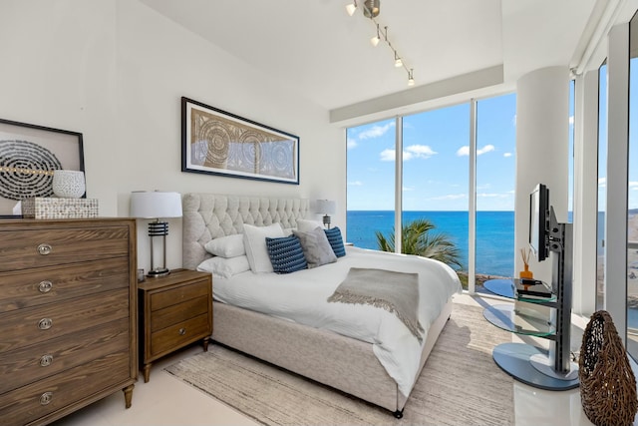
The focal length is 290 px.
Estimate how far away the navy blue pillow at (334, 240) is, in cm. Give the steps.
Opposite edges: (331, 227), (342, 256)
Real size ≈ 36.8 cm
Size in the image = √((342 − 331)² + (256 − 227)²) = 31 px
Distance from the camera = focal length × real size / size in the image = 290 × 36.8 / 31 = 344.3 cm
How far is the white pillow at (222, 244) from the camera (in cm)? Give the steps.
Opposite edges: (205, 250), (244, 244)
Real size ≈ 36.0 cm
Size in the image = √((244 − 205)² + (250 − 244)²) = 39 px
Distance from the camera = focal length × real size / size in the image = 290 × 36.0 / 39 = 267.7 cm
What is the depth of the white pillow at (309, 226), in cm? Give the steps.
Opposite edges: (297, 225), (321, 225)
Real size ≈ 30.8 cm
Size in the image = 321 − 297 = 24 px
Distance from the camera = focal length × real size / size in the image = 290 × 30.8 / 24 = 372.2 cm
